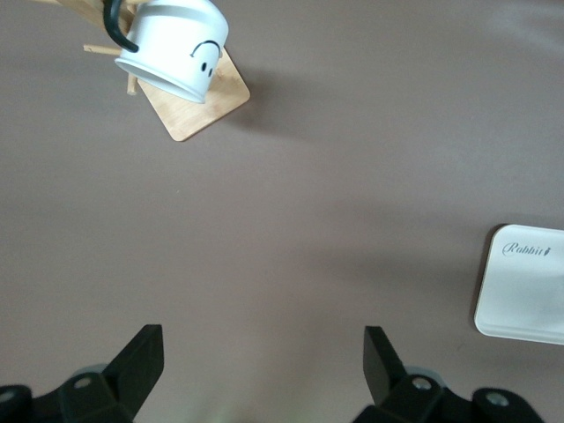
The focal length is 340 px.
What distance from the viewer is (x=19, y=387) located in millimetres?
100

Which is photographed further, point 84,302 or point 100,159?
point 84,302

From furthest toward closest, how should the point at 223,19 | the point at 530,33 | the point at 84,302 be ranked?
the point at 84,302 > the point at 530,33 > the point at 223,19

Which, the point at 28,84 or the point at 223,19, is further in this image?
the point at 28,84

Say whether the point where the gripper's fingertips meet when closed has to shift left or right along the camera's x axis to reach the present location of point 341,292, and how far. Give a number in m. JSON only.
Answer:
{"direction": "right", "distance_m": 0.120}

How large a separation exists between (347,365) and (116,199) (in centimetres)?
55.5

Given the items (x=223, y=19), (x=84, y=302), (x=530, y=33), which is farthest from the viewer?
(x=84, y=302)

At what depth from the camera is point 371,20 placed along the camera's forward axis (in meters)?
0.583

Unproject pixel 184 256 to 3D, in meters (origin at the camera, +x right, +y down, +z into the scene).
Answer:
(-0.192, 0.080, 0.655)

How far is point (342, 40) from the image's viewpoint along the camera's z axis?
589 millimetres

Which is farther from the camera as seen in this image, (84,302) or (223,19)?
(84,302)

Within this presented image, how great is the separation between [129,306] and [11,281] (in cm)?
24.0

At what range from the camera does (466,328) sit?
66.6 cm

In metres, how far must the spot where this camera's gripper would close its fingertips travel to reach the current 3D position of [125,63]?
0.283

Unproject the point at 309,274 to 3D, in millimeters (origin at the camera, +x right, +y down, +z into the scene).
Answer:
(48, 113, 656)

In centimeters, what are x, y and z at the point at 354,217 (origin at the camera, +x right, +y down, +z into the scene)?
(13.0, 0.4, 63.7)

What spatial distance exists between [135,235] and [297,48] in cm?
45.5

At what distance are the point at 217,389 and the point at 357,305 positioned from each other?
1.106 feet

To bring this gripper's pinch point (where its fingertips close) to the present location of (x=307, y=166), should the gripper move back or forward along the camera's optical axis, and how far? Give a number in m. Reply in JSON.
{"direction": "forward", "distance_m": 0.460}

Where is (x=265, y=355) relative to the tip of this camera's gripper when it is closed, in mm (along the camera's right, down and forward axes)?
(-28, 220, 520)

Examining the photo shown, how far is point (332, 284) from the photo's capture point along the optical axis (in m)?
0.658

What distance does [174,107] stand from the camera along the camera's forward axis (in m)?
0.604

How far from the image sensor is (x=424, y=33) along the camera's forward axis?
58.5 cm

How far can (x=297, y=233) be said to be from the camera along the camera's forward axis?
644mm

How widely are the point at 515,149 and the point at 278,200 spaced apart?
0.439 meters

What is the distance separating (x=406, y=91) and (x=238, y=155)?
1.051 ft

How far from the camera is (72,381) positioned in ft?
0.340
